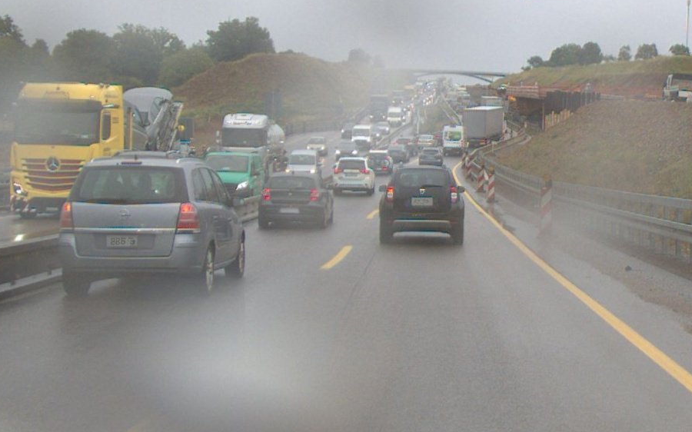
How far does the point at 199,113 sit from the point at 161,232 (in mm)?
1358

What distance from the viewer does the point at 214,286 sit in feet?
47.0

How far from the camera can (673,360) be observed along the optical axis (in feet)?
34.0

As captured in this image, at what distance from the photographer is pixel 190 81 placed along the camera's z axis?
560 inches

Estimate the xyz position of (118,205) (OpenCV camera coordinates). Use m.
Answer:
(-2.53, -0.11, 14.23)

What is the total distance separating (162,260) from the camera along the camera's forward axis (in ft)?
46.7

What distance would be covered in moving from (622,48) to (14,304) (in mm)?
18888

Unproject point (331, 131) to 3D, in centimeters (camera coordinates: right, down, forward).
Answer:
(-29, -167, 2566)

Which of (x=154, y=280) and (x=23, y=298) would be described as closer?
(x=154, y=280)

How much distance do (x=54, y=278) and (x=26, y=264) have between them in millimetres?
355

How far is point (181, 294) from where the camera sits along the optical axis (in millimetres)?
14461

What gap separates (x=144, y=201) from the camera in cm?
1421

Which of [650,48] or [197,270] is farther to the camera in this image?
[197,270]

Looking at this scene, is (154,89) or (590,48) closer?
(154,89)

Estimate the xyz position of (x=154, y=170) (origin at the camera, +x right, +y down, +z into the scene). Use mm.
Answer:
(-2133, -495, 14223)

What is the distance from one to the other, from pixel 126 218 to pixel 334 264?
680 cm

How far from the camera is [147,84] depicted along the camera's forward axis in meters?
14.2

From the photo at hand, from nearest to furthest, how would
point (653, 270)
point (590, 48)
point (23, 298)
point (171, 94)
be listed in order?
point (653, 270), point (171, 94), point (23, 298), point (590, 48)

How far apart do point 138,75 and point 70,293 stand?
2508mm

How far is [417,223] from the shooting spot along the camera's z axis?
25444mm

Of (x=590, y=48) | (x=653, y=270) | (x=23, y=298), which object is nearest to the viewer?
(x=653, y=270)

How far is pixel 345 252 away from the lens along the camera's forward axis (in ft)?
77.1

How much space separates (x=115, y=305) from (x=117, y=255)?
0.54 metres
